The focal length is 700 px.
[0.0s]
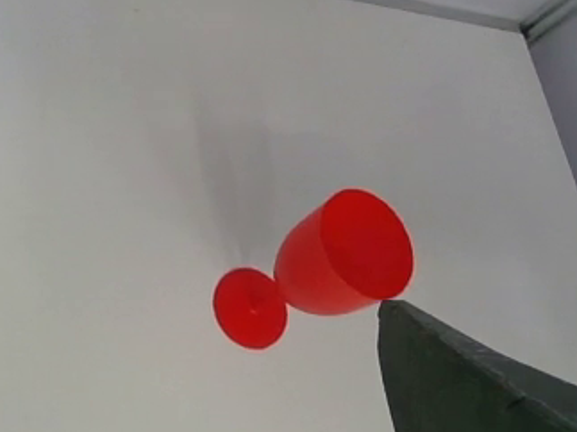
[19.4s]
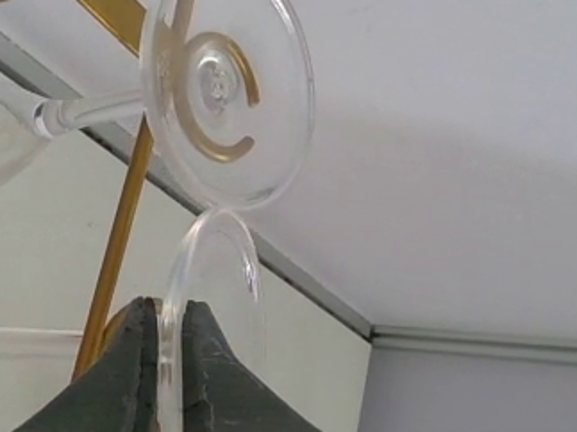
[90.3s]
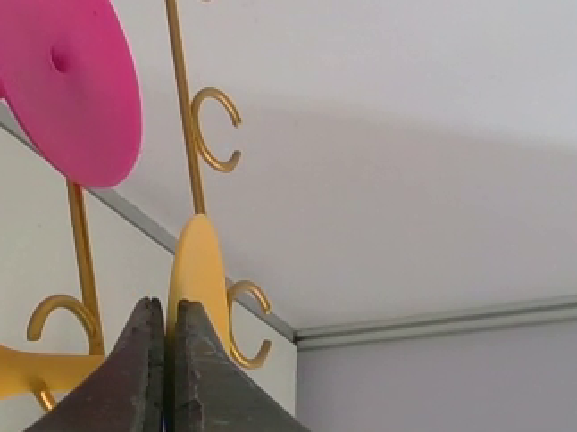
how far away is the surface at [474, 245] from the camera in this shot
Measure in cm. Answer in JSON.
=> {"result_cm": 89.4}
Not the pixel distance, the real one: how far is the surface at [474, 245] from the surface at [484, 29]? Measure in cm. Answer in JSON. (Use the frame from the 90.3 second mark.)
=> {"result_cm": 37.9}
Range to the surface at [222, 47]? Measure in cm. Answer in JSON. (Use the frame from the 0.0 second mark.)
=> {"result_cm": 73.3}
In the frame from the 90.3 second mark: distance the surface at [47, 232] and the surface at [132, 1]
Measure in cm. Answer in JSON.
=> {"result_cm": 25.3}
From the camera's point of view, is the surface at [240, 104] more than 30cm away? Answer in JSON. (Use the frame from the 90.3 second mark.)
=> {"result": true}
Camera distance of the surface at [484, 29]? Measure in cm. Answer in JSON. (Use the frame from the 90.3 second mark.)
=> {"result_cm": 56.9}
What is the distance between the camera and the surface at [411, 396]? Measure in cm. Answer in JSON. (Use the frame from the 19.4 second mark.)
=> {"result_cm": 105.7}
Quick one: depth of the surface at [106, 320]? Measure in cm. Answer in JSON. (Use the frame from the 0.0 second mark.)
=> {"result_cm": 55.2}
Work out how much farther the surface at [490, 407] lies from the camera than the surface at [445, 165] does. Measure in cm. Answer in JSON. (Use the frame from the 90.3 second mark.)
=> {"result_cm": 29.4}
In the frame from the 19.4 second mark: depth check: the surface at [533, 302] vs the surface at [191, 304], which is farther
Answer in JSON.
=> {"result": "surface at [533, 302]"}
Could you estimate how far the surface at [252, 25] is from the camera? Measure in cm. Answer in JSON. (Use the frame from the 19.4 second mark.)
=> {"result_cm": 17.7}
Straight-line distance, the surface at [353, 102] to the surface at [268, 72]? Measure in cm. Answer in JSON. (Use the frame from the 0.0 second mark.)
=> {"result_cm": 10.7}
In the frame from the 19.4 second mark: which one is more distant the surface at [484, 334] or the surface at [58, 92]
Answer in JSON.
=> {"result": "surface at [484, 334]"}
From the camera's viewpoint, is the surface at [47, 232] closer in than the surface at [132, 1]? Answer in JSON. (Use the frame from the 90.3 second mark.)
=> {"result": false}
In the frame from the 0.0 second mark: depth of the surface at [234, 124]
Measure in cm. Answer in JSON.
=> {"result_cm": 70.1}
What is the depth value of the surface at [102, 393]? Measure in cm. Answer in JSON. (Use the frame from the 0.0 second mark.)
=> {"result_cm": 52.8}
